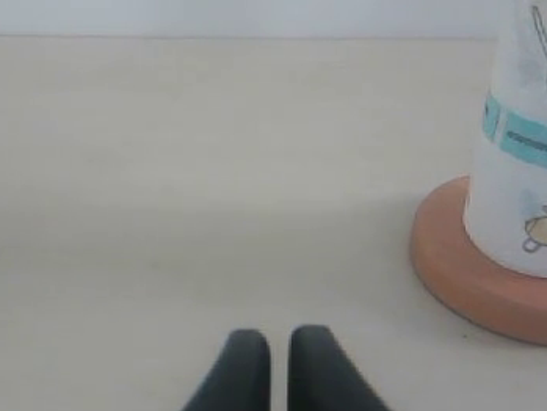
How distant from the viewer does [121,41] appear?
673mm

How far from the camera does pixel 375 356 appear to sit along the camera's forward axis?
365 mm

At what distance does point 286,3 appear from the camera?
0.669 metres

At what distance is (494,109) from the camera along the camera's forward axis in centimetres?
35.6

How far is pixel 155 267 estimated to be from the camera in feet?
1.367

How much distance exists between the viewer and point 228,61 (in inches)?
25.35

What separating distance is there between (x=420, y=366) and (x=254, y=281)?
0.099 meters

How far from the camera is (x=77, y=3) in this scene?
25.87 inches

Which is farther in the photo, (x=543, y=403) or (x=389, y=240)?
(x=389, y=240)

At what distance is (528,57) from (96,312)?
23.6 centimetres

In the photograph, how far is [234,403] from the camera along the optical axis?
0.090m

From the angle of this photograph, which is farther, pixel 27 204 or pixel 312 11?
pixel 312 11

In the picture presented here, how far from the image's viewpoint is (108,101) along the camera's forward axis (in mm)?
577

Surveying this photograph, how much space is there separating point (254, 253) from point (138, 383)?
0.109 metres

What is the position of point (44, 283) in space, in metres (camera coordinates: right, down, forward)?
(-0.119, 0.040, 0.404)

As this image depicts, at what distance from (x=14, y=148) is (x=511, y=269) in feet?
1.073

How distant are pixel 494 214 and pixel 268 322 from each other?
12.4 cm

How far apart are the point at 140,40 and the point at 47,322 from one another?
0.359 metres

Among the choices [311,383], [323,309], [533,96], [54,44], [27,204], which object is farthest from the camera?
[54,44]

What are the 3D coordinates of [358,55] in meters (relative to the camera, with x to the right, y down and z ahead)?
(0.072, -0.128, 0.660)

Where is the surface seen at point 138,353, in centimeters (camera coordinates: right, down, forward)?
(-6.4, 7.0, 36.4)

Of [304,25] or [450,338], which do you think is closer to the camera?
[450,338]

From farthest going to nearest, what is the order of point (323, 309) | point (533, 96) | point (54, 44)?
point (54, 44), point (323, 309), point (533, 96)
